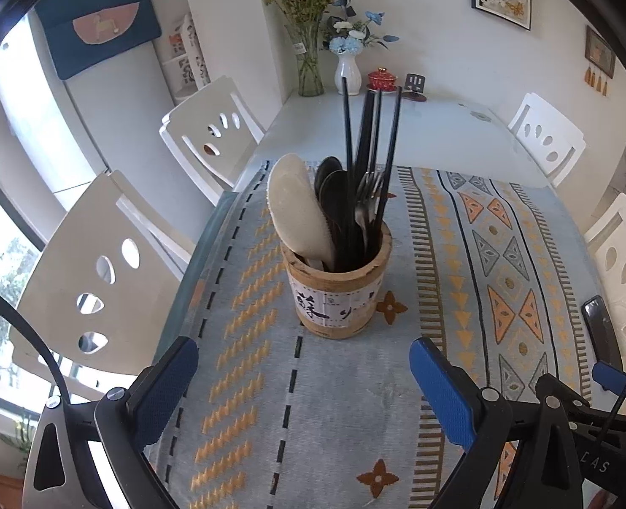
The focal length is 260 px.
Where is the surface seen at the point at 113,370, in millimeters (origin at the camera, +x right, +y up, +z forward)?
(-316, -182, 293)

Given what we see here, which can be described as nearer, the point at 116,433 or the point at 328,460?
the point at 116,433

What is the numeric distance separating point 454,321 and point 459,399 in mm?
245

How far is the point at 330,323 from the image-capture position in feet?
0.793

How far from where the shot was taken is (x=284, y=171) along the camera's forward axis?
185 mm

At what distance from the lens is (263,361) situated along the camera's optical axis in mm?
262

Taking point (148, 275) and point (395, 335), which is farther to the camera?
point (148, 275)

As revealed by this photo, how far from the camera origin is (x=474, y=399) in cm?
5.9

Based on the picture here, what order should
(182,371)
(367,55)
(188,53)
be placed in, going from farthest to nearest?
1. (367,55)
2. (188,53)
3. (182,371)

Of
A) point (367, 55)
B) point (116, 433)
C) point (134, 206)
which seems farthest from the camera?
point (367, 55)

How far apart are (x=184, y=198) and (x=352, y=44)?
3.098 feet

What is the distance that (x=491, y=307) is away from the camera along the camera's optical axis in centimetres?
27.4

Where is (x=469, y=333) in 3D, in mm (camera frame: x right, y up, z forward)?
(187, -91, 258)

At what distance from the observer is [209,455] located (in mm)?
196

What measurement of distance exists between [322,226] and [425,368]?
0.152 m

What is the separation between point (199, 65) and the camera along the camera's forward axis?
24.52 inches

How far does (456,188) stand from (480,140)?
29.6 cm

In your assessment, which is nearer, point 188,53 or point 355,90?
point 188,53

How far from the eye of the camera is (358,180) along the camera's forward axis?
0.207 metres

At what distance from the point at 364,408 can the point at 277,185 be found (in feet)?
0.721

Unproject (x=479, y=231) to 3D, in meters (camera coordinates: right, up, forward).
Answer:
(0.261, 0.038, 0.348)

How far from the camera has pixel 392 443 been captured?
0.197 meters

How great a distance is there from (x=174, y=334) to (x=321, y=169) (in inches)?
10.22
